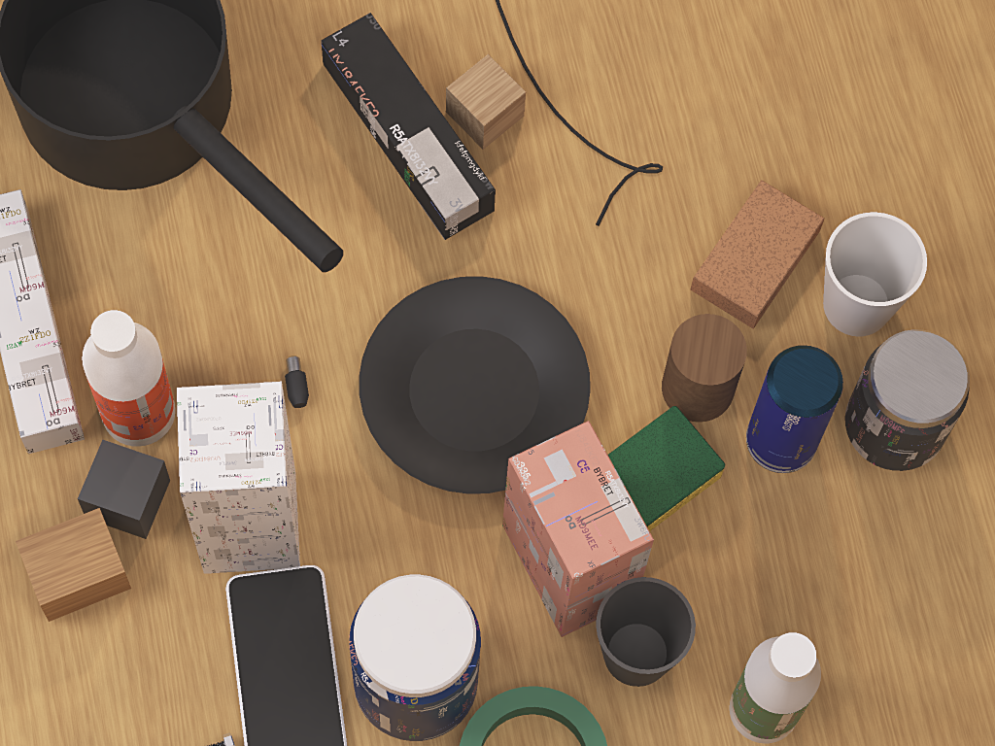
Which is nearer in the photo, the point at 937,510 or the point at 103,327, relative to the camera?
the point at 103,327

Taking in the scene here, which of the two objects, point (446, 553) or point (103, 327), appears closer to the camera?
point (103, 327)

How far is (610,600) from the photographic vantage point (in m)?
1.812

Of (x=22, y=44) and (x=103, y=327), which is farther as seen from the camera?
(x=22, y=44)

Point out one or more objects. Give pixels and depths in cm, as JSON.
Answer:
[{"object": "jar", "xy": [415, 657], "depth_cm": 172.8}, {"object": "box", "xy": [238, 476], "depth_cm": 170.7}]

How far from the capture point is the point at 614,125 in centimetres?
201.8

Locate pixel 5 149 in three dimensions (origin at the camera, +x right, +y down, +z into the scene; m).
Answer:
(-0.376, -0.171, 1.999)

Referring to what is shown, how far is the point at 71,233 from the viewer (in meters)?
1.976

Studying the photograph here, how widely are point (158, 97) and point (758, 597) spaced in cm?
59.7

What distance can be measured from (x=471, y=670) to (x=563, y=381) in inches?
10.90

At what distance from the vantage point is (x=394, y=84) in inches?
77.93

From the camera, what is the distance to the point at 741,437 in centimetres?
193.4

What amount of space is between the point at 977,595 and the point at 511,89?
0.512 m

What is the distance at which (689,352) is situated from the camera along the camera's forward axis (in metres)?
1.869

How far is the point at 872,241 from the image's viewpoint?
6.336ft

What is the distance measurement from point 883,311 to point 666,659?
296 millimetres

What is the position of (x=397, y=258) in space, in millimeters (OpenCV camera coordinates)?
(-75, -86, 1976)

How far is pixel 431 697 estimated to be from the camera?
1736 mm
